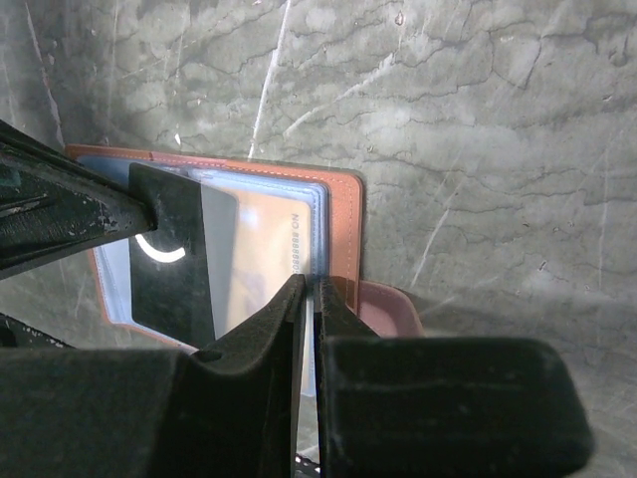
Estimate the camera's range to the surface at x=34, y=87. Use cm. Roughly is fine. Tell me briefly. The camera is 20 cm from the surface at x=34, y=87.
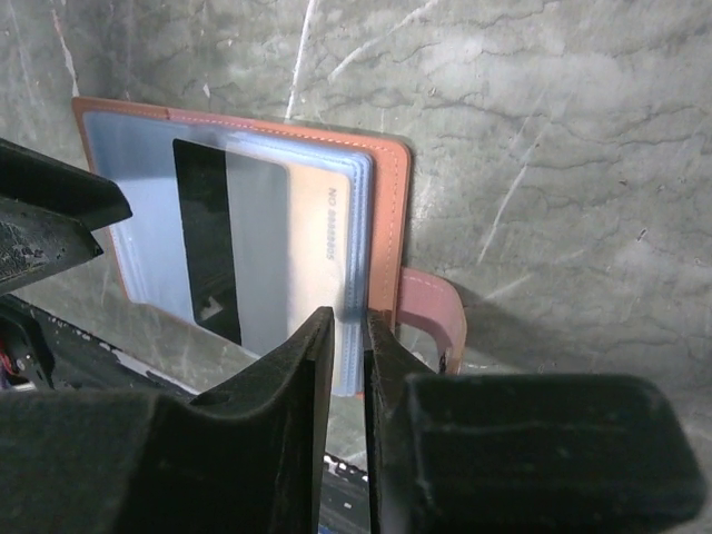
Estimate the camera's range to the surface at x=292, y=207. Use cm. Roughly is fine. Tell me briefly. The camera is 15 cm from the surface at x=292, y=207.
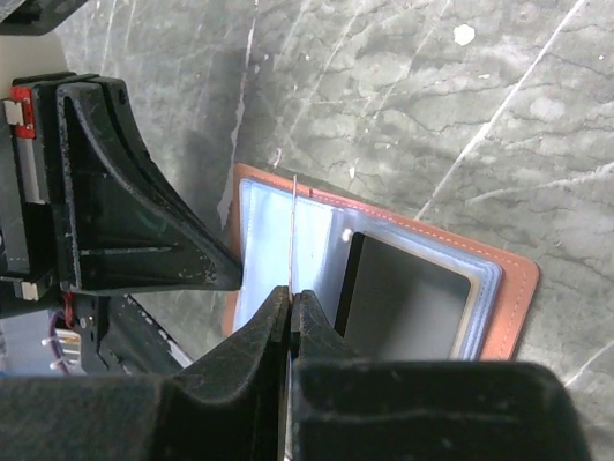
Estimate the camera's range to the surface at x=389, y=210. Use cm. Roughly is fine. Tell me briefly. The camera is 19 cm from the surface at x=389, y=210.
